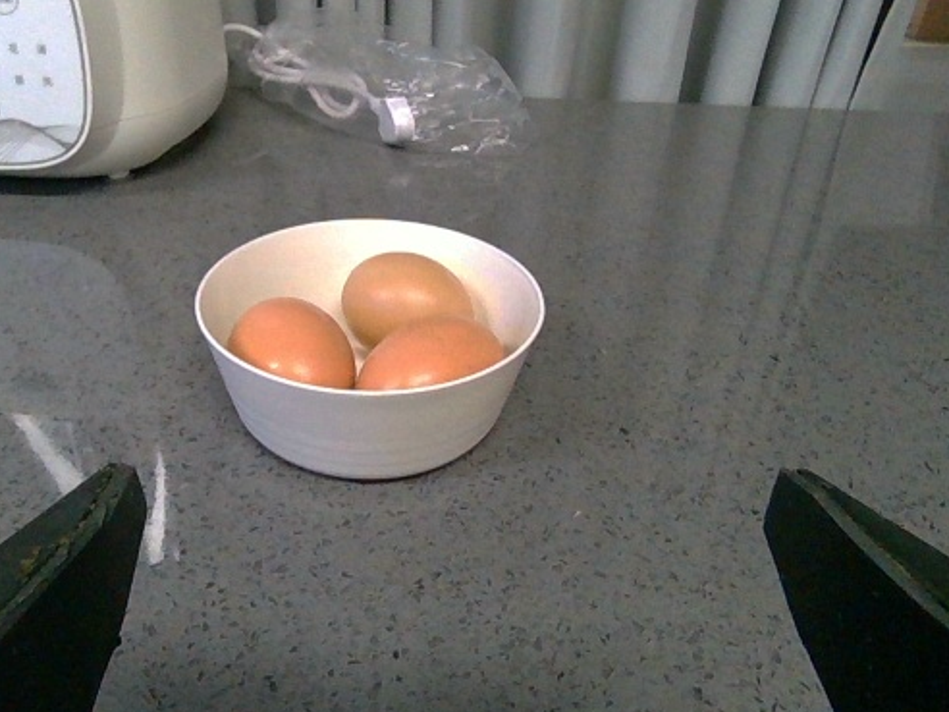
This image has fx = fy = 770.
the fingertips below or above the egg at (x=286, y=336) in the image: Below
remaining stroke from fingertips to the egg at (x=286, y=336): 140 millimeters
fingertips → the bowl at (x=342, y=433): 134 millimeters
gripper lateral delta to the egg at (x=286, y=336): Left 39 millimeters
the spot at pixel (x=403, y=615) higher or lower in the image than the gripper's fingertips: Lower
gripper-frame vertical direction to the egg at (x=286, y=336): Down
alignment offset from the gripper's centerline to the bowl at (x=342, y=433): Left 19 millimeters / down 77 millimeters
